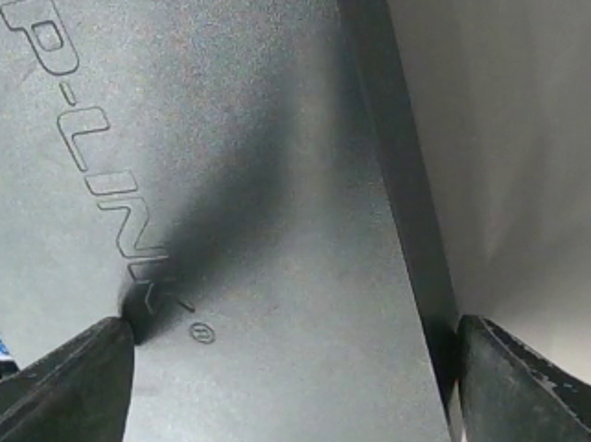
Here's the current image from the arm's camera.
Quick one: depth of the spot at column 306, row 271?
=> The range from the camera to the spot at column 306, row 271 is 12.7 cm.
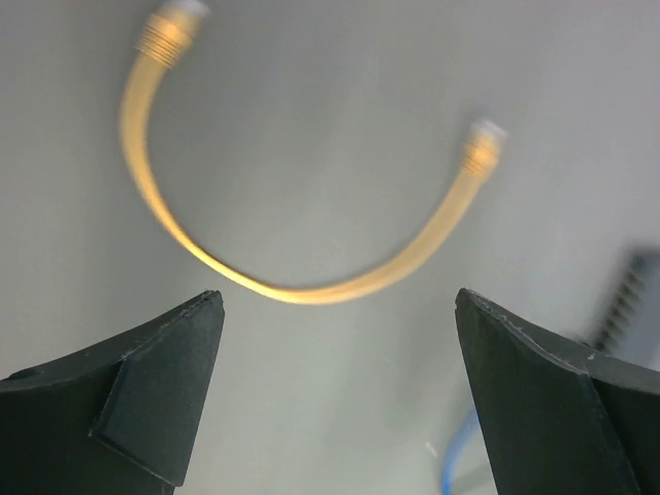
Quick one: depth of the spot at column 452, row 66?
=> The range from the camera to the spot at column 452, row 66 is 31.1 cm.
